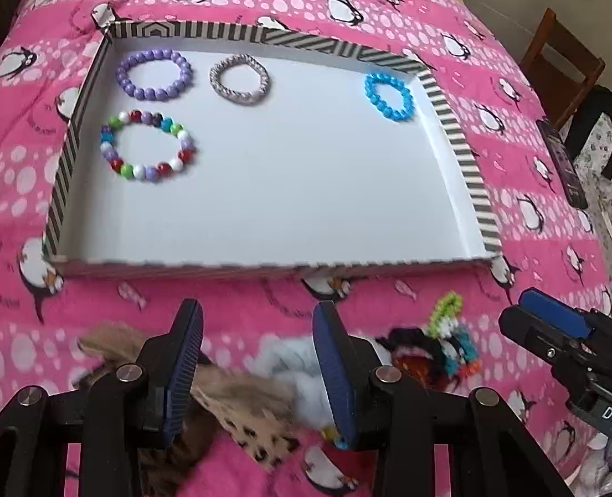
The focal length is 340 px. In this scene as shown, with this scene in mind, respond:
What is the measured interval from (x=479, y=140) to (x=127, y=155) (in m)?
0.383

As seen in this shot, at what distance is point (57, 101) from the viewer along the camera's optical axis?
0.208 meters

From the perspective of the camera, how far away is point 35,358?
0.498 ft

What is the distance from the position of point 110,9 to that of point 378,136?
320mm

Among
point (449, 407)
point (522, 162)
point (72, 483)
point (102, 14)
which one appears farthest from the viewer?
point (522, 162)

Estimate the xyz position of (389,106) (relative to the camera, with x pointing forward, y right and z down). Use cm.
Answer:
(31.1, 8.6, -13.8)

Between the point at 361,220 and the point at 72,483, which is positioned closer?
the point at 72,483

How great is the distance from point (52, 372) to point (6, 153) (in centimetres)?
17.3

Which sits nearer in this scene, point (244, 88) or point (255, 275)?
point (255, 275)

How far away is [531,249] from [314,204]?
0.269 metres

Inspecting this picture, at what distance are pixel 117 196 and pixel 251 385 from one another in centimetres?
15.2

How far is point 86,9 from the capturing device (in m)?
0.244

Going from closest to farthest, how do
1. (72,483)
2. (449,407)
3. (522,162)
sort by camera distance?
(449,407) → (72,483) → (522,162)

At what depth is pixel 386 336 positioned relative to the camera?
234mm

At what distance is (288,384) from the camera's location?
166 mm

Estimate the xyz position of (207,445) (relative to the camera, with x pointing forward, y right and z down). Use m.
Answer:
(0.172, -0.054, 0.118)

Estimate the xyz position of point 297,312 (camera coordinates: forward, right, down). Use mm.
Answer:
(221, -5, 42)

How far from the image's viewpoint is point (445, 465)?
0.690 ft

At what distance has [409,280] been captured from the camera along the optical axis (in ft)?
0.845

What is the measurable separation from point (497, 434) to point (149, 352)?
91mm

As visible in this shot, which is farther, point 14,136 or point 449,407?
point 14,136

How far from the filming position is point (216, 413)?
15.3 cm

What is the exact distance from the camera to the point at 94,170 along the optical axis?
7.97 inches
